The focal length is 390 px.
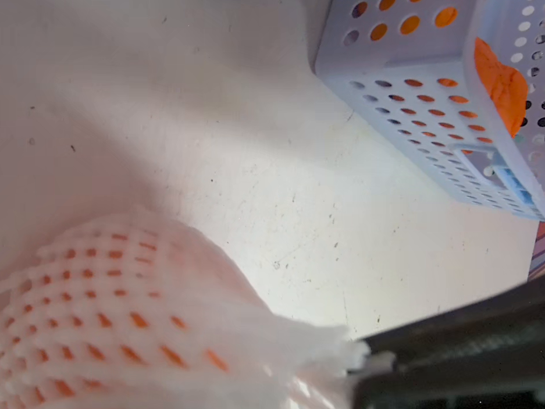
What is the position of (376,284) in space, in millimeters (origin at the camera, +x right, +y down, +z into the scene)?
(74, 55, 300)

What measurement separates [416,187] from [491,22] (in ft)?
0.599

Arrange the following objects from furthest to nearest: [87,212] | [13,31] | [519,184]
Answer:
[519,184] > [87,212] > [13,31]

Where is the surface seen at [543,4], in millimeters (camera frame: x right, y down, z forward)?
(244, -172, 392)

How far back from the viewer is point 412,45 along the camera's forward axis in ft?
0.579

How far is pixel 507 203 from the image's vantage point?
0.322 meters

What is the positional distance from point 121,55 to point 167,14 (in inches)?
1.01

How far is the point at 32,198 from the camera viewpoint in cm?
12.0

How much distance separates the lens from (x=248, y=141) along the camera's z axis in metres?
0.188

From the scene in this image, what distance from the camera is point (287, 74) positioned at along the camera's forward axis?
0.202 meters

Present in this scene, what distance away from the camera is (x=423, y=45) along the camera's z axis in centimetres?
17.3

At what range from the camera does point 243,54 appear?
179mm

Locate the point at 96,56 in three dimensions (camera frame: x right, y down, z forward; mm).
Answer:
(-62, -48, 129)

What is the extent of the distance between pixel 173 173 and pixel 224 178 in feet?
0.093

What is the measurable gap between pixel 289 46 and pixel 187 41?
0.209 feet

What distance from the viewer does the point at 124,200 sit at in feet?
0.473

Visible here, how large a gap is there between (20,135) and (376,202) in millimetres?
228

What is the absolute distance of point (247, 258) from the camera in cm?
19.8

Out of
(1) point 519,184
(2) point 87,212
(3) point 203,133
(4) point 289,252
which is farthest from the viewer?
(1) point 519,184

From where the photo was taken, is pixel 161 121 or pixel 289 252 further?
pixel 289 252

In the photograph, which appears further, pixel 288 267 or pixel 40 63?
pixel 288 267

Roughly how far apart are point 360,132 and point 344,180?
31 millimetres

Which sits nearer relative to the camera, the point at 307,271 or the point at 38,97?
the point at 38,97
